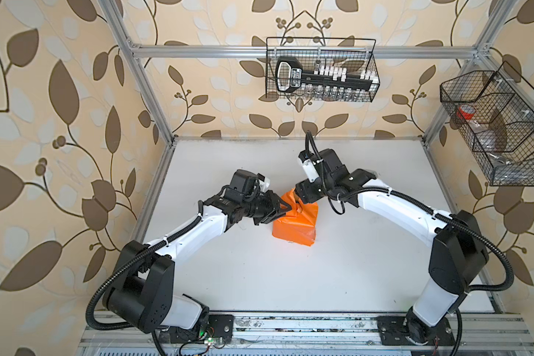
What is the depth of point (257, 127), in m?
1.219
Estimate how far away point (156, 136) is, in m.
1.195
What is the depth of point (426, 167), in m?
1.135
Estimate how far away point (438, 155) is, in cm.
120.9
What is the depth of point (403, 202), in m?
0.539
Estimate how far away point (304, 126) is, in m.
1.214
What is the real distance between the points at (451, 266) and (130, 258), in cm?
53.4
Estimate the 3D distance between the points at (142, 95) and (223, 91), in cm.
30.9
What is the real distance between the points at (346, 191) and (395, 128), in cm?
74.1
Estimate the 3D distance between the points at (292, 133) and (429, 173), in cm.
60.4
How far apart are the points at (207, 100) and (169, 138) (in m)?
0.290
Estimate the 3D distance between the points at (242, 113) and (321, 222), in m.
0.561
